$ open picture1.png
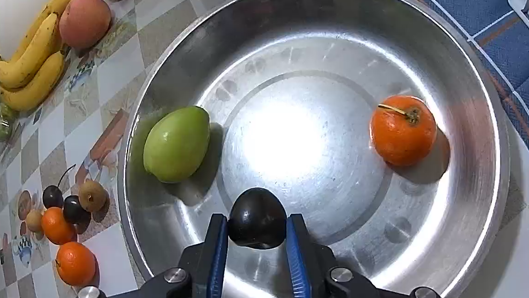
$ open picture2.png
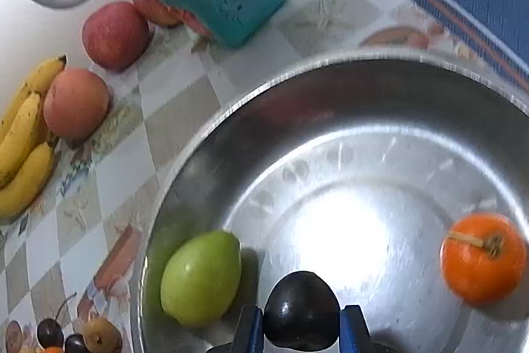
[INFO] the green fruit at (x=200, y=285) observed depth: 6.9 inches
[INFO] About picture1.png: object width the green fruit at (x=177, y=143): 1.6 inches
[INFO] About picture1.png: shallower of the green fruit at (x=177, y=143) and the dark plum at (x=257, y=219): The dark plum
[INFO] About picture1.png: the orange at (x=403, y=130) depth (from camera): 4.8 inches
